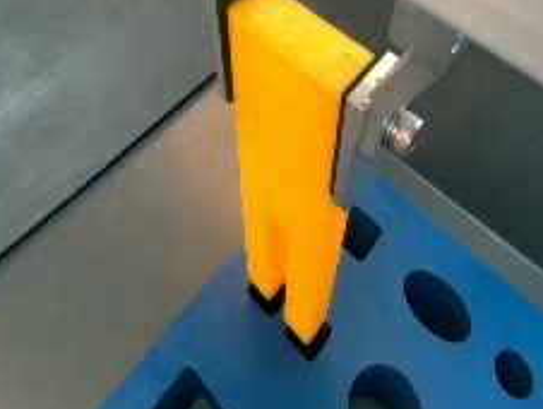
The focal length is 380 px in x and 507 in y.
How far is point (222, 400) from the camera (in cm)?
21.6
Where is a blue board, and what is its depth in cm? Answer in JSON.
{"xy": [236, 393], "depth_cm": 21.8}
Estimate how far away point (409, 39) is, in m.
0.094
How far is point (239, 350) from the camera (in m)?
0.229
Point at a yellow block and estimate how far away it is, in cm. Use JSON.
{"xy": [291, 164], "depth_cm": 14.4}
